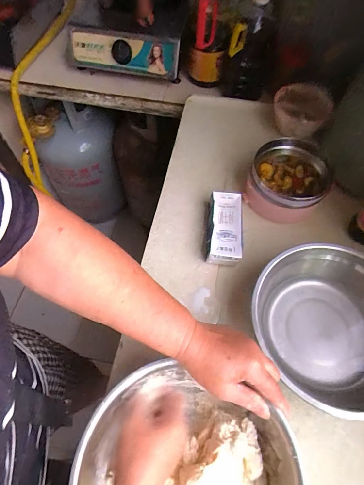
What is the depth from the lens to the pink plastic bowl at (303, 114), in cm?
63.4
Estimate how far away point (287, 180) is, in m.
0.52
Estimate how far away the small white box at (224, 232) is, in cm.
52.6
